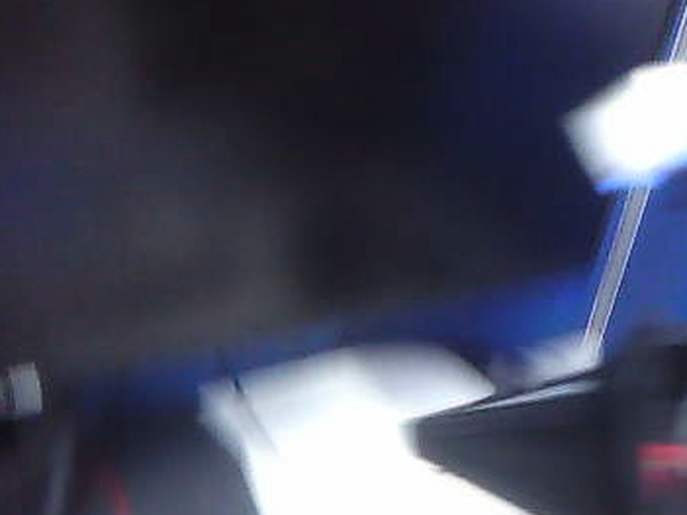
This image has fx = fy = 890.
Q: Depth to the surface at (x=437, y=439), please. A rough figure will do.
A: approximately 26 cm
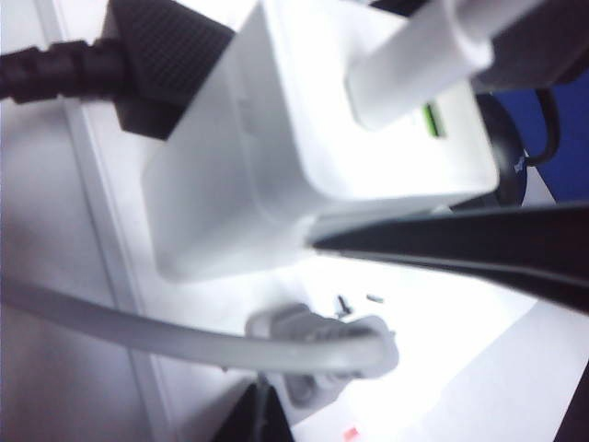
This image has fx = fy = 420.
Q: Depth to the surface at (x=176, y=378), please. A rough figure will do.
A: approximately 9 cm
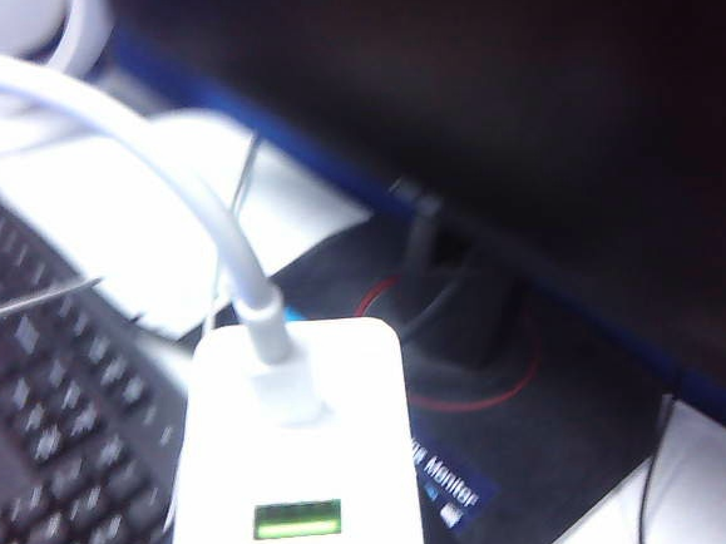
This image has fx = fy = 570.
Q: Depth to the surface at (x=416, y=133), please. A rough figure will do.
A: approximately 26 cm
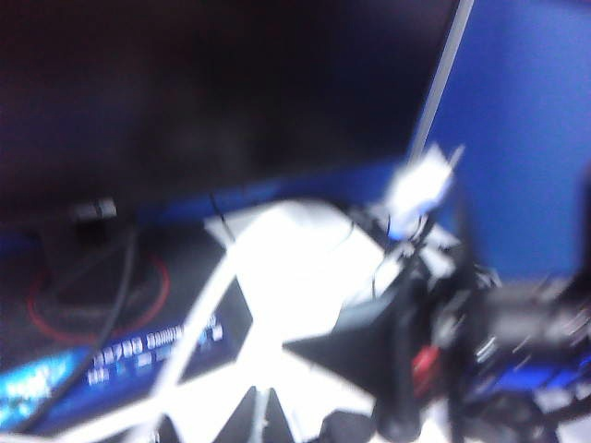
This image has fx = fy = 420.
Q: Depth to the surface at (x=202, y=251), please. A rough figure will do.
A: approximately 47 cm
